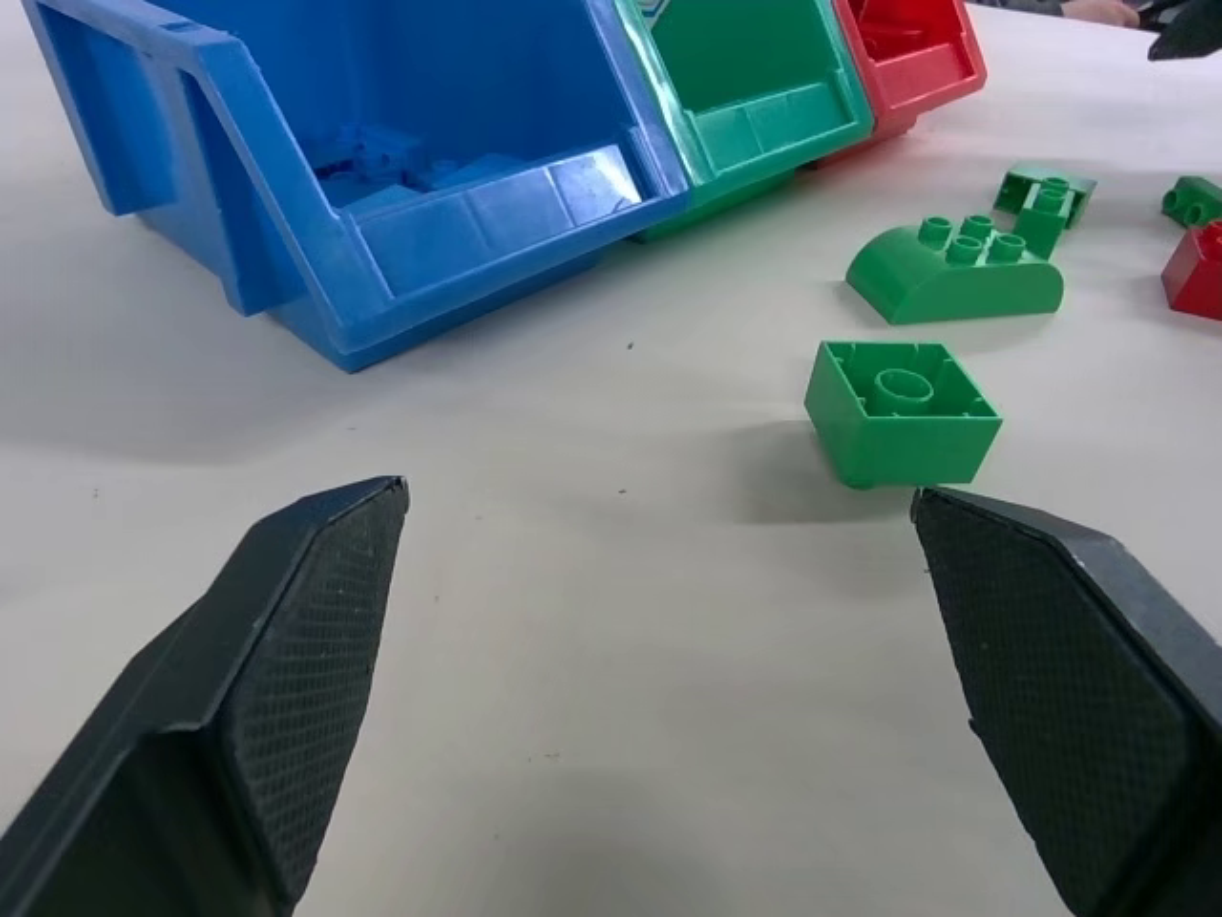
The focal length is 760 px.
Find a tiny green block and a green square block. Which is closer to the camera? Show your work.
Tiny green block: pixel (923, 272), depth ≈ 22.5 cm
Green square block: pixel (898, 411), depth ≈ 16.2 cm
Compare the depths: 16.2 < 22.5
Closer: green square block
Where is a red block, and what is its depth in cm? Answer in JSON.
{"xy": [1194, 268], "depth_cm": 23.7}
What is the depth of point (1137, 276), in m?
0.265
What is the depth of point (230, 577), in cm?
6.8
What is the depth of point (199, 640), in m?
0.061
